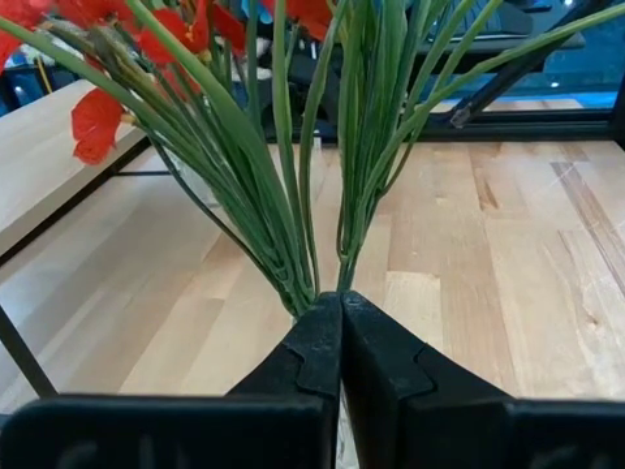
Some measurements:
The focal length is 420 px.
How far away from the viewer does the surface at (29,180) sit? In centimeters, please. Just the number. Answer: 29.5
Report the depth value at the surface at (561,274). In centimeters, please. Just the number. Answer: 38.3
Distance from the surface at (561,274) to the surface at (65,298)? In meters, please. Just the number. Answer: 0.472
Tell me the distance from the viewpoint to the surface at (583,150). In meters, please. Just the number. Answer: 0.575
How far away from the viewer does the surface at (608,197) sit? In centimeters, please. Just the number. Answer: 47.7
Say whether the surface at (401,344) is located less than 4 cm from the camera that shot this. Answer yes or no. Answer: no
